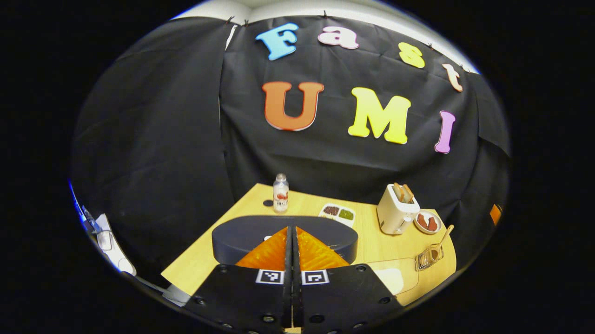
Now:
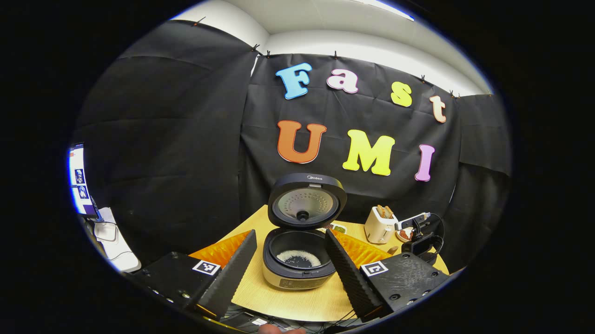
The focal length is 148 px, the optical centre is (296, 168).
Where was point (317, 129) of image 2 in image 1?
[312, 87]
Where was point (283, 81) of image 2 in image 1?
[265, 43]
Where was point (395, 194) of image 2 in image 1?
[413, 167]
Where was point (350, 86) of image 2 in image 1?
[348, 42]
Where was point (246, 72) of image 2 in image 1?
[221, 43]
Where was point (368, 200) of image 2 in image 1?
[382, 175]
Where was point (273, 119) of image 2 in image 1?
[257, 83]
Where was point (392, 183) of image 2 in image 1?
[409, 153]
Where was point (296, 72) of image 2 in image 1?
[280, 33]
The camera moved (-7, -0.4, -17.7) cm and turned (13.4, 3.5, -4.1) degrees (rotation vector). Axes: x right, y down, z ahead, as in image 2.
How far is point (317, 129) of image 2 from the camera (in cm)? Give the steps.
In image 1: (312, 87)
Lens distortion: too large to triangulate
Estimated depth ≈ 90.6 cm
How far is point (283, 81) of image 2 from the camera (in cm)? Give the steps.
In image 1: (265, 43)
Lens distortion: too large to triangulate
Estimated depth ≈ 87.5 cm
